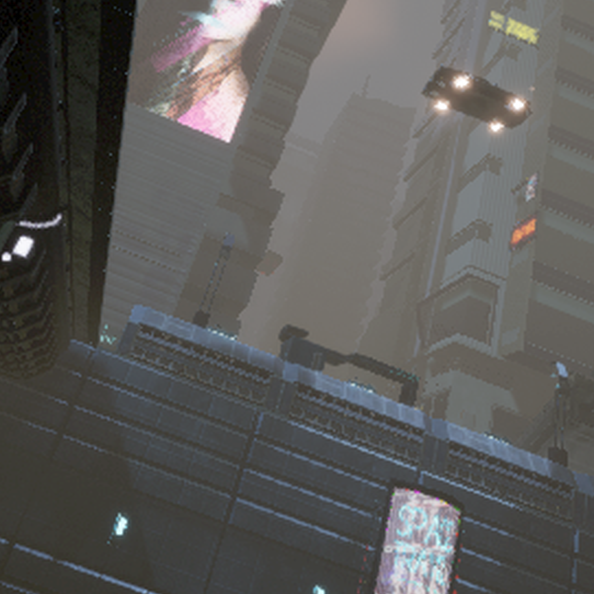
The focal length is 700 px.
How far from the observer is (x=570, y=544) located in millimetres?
27362

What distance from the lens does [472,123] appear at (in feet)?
203

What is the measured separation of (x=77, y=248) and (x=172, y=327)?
10406 mm

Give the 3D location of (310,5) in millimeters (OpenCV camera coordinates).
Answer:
(980, -21185, 47913)

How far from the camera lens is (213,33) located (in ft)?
197

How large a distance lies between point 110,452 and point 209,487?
3383 mm

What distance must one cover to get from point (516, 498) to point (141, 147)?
82.1 ft

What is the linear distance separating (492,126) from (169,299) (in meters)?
18.2

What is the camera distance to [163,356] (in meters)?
25.4

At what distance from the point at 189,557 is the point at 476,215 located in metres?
37.1

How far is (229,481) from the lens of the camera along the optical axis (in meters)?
24.6

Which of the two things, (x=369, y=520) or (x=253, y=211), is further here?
(x=253, y=211)

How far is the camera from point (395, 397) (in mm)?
58558

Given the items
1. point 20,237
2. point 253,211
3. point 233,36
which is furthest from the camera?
point 233,36

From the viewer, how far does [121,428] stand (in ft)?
78.9

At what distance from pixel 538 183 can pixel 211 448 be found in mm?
37240

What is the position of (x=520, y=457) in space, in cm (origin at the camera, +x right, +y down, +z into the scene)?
(832, 563, 2859)

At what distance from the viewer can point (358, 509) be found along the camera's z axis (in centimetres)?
2581

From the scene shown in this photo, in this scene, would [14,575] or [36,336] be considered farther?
[14,575]

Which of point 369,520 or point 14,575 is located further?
point 369,520

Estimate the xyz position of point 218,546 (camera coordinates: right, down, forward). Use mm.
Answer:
(-2575, 7605, 24490)

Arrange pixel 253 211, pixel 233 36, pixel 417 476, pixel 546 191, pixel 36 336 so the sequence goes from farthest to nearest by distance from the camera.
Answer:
pixel 233 36, pixel 546 191, pixel 253 211, pixel 417 476, pixel 36 336

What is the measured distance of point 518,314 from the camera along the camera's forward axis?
49.6m
